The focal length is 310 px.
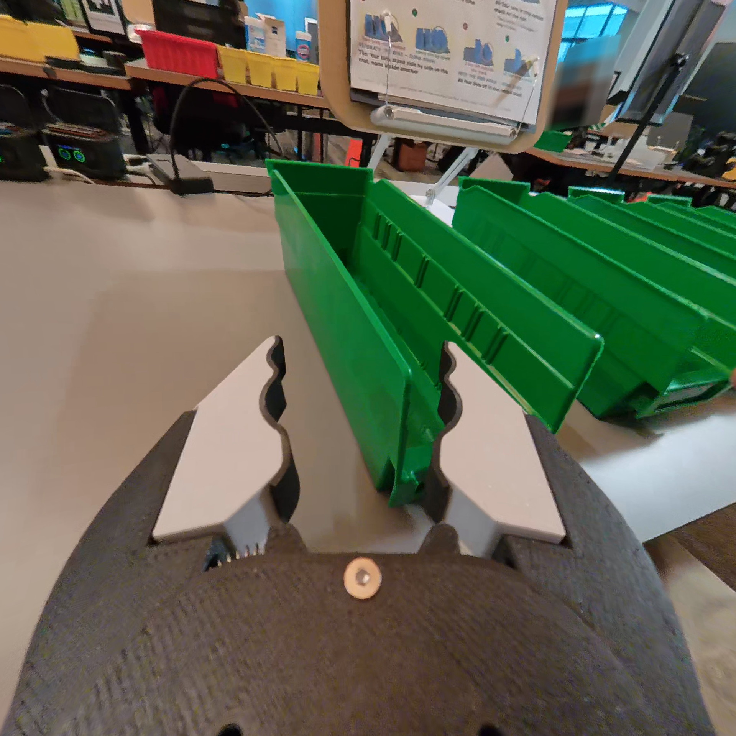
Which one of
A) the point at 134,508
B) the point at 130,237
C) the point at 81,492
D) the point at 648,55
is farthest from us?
the point at 648,55

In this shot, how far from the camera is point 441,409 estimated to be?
0.109 meters

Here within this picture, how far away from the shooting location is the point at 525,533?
61mm

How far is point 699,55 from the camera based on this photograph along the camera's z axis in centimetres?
101.3

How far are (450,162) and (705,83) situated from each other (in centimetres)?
355.7

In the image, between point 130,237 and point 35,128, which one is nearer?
point 130,237

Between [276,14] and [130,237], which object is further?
[276,14]

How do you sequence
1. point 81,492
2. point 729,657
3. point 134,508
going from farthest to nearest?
point 729,657, point 81,492, point 134,508

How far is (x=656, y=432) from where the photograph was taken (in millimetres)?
250

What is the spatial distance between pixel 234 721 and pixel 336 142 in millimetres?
5470

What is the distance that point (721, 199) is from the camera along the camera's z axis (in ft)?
9.551

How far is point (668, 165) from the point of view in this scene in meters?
2.649

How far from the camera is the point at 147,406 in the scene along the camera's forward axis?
0.196 m

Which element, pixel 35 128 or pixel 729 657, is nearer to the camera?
pixel 729 657

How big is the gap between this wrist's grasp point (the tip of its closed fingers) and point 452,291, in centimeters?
9.2

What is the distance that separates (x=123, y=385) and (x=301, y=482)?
13.7cm

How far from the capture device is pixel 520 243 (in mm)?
295

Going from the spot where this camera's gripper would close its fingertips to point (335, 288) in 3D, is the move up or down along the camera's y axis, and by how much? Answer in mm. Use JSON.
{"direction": "up", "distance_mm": 30}

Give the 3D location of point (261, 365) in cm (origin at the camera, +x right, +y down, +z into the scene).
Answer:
(-3.8, -0.1, 10.9)

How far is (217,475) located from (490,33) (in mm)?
580

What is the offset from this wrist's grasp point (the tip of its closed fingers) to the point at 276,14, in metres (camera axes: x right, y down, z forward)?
(-1.470, -5.665, 4.812)

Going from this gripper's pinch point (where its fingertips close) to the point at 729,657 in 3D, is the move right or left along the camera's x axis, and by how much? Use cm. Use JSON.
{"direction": "right", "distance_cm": 24.8}

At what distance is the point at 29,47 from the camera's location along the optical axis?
1.117m

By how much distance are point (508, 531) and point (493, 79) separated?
0.558 meters

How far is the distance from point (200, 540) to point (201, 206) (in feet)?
1.656

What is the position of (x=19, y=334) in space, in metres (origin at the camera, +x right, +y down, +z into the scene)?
(-0.249, -0.024, 0.221)

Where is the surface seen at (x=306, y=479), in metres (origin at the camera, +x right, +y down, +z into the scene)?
(-0.035, 0.064, 0.178)
